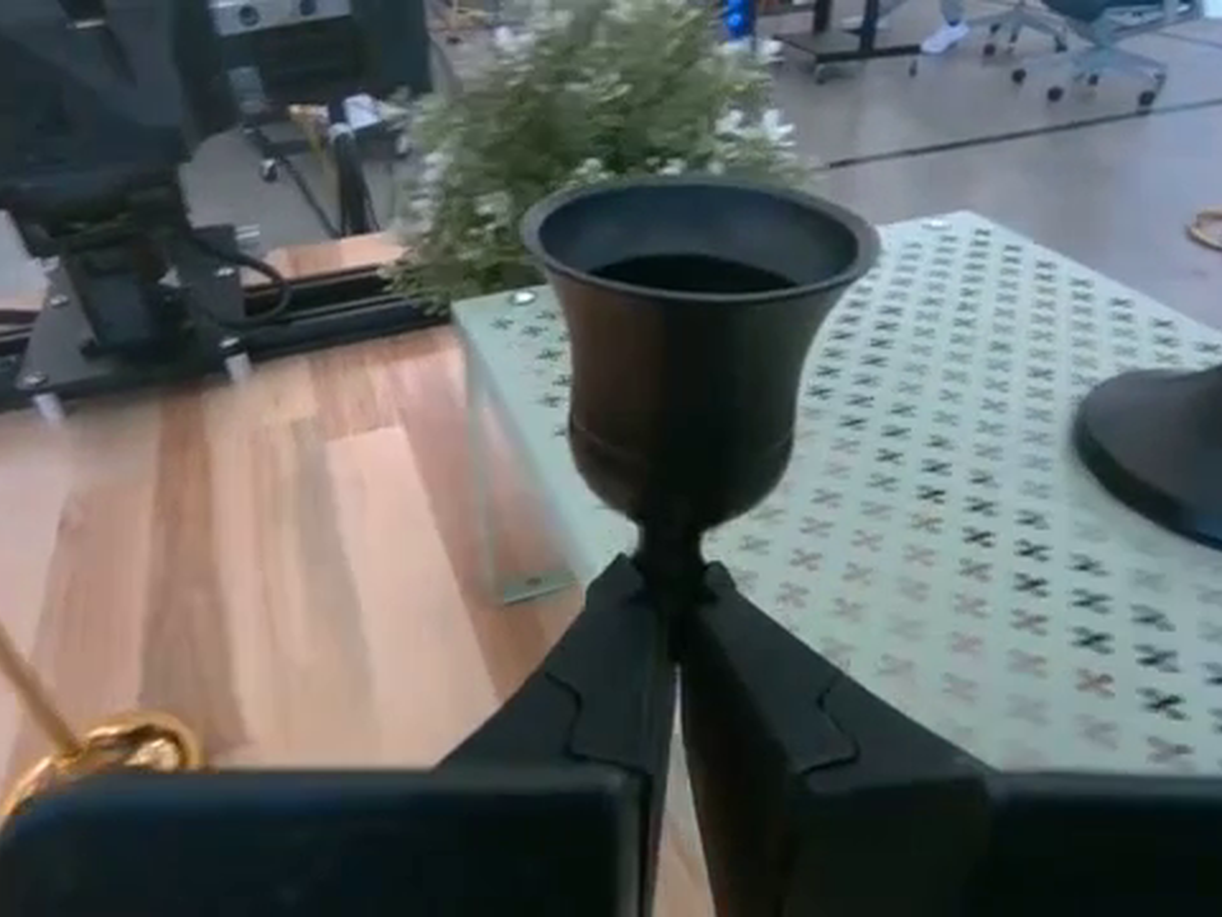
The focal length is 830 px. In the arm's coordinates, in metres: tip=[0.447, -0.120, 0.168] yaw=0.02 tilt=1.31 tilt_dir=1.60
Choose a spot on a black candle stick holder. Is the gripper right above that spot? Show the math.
Black candle stick holder: pixel (698, 332)
Going straight down, the gripper lands at: (665, 602)
Gap right in the image ≈ 0.002 m
Gap up in the image ≈ -0.006 m (measured in the arm's xy plane; from this camera angle, the point appears above the landing spot)
Image right, in the arm's axes = (cos(yaw), sin(yaw)) = (cos(0.02), sin(0.02)) = (1.000, 0.020)
Image up, in the arm's axes = (-sin(yaw), cos(yaw)) = (-0.020, 1.000)
Move = gap right · image right + gap up · image up = 0.002 · (1.000, 0.020) + (-0.006) · (-0.020, 1.000) = (0.002, -0.006) m
New position = tip + move = (0.447, -0.120) + (0.002, -0.006) = (0.449, -0.126) m
Distance to move = √(0.002² + (-0.006)²) = 0.006 m
Lined up (within 0.02 m)? 0.006 < 0.02, so yes
